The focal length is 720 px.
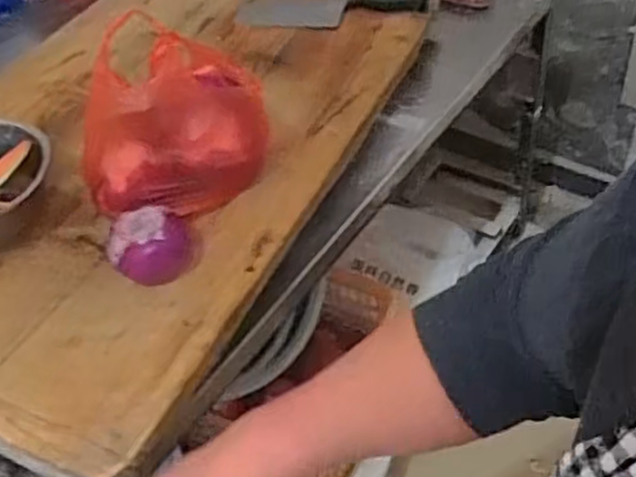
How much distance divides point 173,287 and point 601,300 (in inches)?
23.25

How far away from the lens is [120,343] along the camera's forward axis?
76.1 centimetres

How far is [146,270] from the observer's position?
0.789 metres

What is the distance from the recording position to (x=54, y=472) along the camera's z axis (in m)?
0.685

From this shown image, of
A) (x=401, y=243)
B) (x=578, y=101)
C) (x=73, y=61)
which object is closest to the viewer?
(x=73, y=61)

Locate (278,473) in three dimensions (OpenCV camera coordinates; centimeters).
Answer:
(-2.3, 14.1, 43.3)

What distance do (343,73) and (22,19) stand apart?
76.2 cm

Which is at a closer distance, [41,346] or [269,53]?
[41,346]

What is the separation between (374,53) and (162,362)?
570 mm

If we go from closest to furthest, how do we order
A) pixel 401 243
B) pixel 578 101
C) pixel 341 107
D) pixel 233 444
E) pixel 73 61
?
pixel 233 444 → pixel 341 107 → pixel 73 61 → pixel 401 243 → pixel 578 101

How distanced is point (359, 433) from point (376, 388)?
2.9 cm

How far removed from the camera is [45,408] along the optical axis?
71.3 centimetres

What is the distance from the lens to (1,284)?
84.0cm

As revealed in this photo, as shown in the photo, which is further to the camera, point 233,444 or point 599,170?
point 599,170

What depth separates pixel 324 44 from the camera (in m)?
1.132

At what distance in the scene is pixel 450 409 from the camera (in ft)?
1.395

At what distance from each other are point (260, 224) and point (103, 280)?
18.6cm

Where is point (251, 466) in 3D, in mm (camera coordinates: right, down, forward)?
(-40, 137, 435)

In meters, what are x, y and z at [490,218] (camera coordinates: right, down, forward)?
(0.410, -0.049, 1.690)

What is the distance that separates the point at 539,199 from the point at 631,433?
5.689ft

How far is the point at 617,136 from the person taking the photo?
5.488 feet

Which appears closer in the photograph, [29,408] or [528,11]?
[29,408]

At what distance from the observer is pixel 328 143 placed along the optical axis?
0.978 m
